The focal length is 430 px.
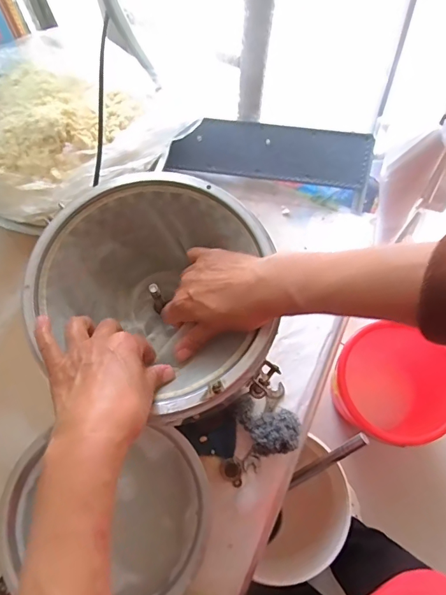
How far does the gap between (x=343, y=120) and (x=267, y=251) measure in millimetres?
588

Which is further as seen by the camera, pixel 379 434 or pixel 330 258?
pixel 379 434

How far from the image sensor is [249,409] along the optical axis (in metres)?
0.750

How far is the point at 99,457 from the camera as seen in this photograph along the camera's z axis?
0.270m

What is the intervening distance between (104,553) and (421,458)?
121.4 centimetres

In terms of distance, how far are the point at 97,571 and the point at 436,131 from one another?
0.718 metres

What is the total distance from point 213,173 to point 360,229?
33.5 cm

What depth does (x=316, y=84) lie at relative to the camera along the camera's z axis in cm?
85.4

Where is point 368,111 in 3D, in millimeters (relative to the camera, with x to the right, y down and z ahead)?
(273, -349, 810)

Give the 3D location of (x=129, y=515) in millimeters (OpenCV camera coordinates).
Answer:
(-147, 342, 675)

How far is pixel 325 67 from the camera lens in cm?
81.4

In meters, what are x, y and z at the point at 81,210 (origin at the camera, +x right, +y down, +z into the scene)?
(-0.140, -0.086, 0.426)

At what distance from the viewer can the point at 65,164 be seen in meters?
0.735

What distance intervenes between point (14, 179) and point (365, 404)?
3.447 feet

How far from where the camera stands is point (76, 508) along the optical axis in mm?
253

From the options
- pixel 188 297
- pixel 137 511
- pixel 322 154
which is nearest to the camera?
pixel 188 297

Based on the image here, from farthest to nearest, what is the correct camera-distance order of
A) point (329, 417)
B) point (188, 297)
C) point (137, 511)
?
point (329, 417) → point (137, 511) → point (188, 297)

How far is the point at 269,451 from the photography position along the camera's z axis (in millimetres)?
690

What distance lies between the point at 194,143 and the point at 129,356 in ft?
2.201

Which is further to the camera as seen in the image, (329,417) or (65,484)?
(329,417)

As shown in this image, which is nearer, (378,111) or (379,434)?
(378,111)

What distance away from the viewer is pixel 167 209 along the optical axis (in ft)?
1.441

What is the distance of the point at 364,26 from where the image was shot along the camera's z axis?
0.706 meters
